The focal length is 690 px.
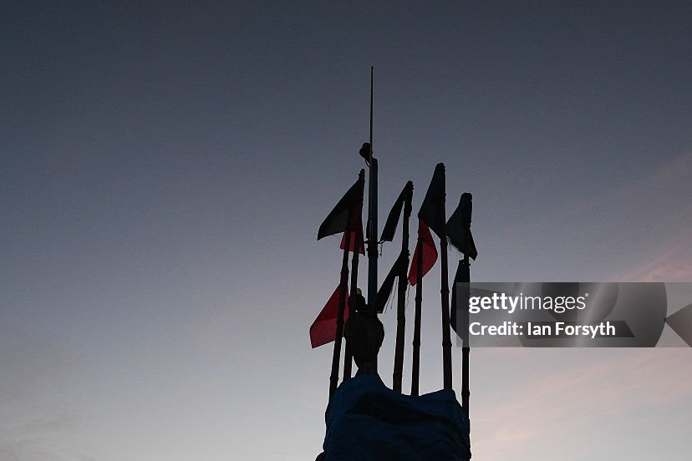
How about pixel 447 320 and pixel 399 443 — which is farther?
pixel 447 320

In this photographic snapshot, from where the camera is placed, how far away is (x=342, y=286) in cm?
1277

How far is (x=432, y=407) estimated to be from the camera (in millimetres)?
8827

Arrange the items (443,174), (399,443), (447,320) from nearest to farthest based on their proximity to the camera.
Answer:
(399,443) < (447,320) < (443,174)

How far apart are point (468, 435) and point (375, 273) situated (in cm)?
452

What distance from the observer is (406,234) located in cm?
1300

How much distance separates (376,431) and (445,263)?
3742 mm

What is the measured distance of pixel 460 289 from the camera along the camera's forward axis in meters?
12.5

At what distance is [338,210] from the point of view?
14.6 meters

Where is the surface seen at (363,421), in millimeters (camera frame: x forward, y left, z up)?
(8566, -224, -2370)

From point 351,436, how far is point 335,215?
675 centimetres

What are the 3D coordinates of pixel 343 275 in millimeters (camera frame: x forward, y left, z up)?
(13010, 39, -844)

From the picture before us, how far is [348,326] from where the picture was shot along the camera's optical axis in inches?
471

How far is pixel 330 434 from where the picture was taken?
8.90m

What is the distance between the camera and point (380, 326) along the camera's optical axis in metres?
12.5

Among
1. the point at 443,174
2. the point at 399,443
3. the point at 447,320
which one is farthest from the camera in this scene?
the point at 443,174

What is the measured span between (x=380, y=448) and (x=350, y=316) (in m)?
3.81

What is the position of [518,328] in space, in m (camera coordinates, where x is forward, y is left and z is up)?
(14.09, -3.56, -2.03)

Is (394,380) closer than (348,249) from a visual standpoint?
Yes

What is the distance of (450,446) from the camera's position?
8.58m

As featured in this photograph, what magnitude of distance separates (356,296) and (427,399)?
4391 mm

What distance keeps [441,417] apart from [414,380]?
2581 millimetres

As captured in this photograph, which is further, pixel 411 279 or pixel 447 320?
pixel 411 279
